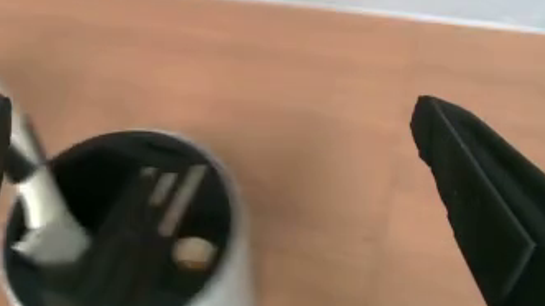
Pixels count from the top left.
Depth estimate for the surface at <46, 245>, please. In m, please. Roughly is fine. roughly 0.31 m
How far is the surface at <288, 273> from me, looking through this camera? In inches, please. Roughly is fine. roughly 21 in
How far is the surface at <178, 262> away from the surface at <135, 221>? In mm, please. roughly 41 mm
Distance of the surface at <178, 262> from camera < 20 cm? nope
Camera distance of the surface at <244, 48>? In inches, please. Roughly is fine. roughly 30 in
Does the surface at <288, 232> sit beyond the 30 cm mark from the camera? yep
